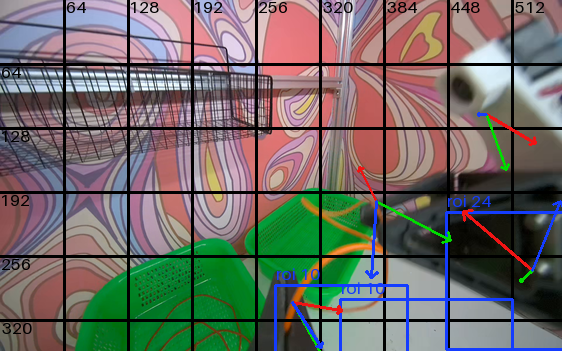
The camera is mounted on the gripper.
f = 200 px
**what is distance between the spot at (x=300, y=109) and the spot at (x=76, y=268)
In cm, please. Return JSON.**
{"value_cm": 61.9}

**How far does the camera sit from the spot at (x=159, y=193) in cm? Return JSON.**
{"value_cm": 42.9}

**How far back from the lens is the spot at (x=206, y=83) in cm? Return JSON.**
{"value_cm": 38.8}

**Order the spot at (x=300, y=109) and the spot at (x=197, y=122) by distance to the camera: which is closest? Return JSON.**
{"value": "spot at (x=197, y=122)"}

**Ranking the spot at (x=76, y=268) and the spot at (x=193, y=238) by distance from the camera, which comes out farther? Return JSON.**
{"value": "spot at (x=193, y=238)"}

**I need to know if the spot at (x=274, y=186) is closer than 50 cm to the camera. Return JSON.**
{"value": false}

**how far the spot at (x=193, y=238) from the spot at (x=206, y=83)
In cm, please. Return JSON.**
{"value_cm": 35.3}

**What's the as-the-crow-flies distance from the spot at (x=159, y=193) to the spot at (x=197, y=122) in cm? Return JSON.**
{"value_cm": 16.9}

